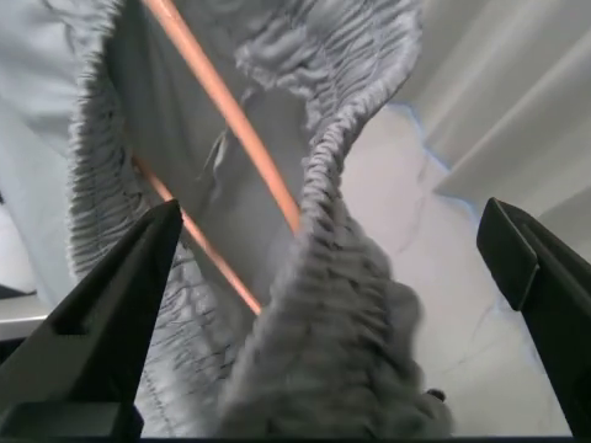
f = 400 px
The estimated depth of the spot at pixel (504, 145) from the camera is 109 cm.
The spot at pixel (442, 39) is at a depth of 118 cm.
The distance between the lens and the spot at pixel (403, 273) is 119 cm.
Relative to the camera, the spot at pixel (353, 164) sits at a depth of 130 cm.
